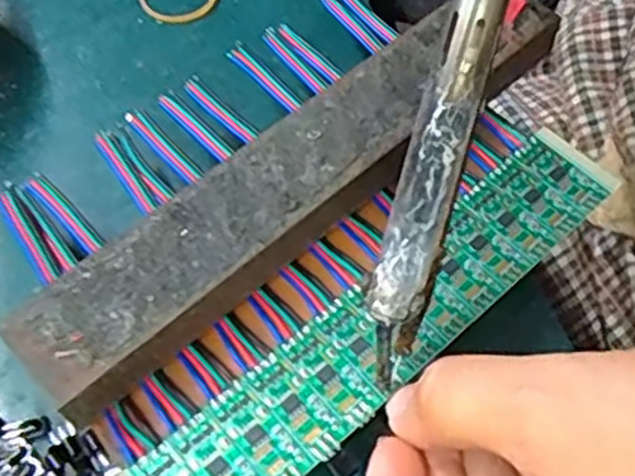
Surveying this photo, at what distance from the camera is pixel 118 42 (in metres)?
0.32

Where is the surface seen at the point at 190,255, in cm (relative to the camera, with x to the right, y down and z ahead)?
(-3.4, 0.4, 22.5)

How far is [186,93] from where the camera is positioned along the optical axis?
0.28 metres

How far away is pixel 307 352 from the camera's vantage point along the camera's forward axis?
228mm

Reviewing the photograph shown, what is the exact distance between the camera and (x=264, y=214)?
22.9 centimetres

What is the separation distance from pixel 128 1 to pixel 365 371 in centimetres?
19.1

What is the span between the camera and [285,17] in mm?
315

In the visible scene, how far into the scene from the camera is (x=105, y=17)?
0.33 m

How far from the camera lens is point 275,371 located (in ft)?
0.74

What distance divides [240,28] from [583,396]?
211mm

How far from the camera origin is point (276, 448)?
0.21 m

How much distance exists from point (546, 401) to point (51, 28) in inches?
9.74

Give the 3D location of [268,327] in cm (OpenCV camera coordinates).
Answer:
(-1.3, 2.6, 24.0)

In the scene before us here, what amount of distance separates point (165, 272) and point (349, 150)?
0.06 metres

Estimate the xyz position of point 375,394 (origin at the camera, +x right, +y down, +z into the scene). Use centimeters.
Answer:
(1.6, 4.2, 21.9)

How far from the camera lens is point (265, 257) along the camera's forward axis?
228mm

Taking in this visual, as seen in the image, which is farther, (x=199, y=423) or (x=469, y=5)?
(x=199, y=423)

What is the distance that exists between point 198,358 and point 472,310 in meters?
0.08

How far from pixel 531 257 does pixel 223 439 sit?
10.0 centimetres
